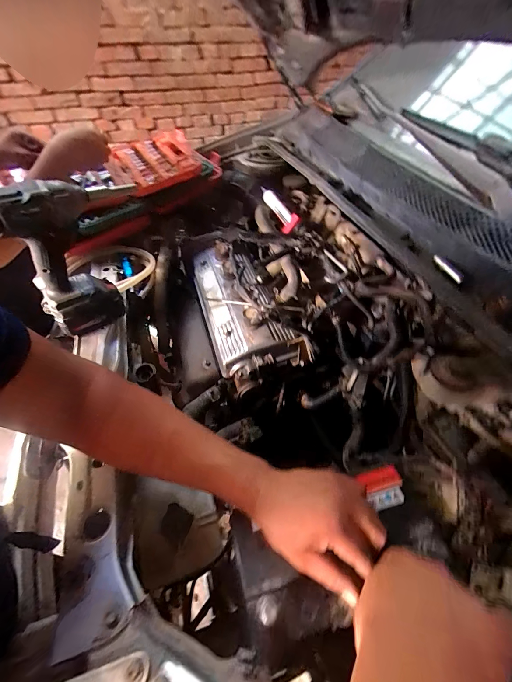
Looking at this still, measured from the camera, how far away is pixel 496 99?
3.331 feet

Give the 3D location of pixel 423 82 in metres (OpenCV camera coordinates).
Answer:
(0.584, -0.902, 1.016)

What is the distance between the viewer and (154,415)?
36.2 cm

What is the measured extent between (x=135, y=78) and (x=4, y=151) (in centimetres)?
141.0

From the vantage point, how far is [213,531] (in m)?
0.435

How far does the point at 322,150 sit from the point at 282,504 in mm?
710

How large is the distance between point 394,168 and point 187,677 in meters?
0.717

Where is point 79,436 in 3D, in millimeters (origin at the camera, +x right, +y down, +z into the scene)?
(-206, 111, 340)

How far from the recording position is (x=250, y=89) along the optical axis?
188.4 cm

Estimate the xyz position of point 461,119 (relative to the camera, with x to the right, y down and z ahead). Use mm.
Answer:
(662, -714, 938)

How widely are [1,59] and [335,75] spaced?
1.741m

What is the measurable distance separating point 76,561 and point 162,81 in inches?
87.48

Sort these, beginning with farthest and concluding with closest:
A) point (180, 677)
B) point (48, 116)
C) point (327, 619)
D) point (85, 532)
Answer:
point (48, 116) → point (85, 532) → point (327, 619) → point (180, 677)

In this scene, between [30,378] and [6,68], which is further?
[6,68]

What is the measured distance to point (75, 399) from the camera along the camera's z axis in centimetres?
33.5

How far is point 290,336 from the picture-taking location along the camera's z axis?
58.7 cm

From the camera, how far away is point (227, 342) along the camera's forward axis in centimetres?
59.7

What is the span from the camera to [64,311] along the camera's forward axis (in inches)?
19.62

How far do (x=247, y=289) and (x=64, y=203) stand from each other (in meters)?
0.332

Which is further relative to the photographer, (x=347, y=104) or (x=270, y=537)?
(x=347, y=104)

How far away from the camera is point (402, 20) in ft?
1.257

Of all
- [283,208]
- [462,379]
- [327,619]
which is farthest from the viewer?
[283,208]

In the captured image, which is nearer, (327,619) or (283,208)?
(327,619)
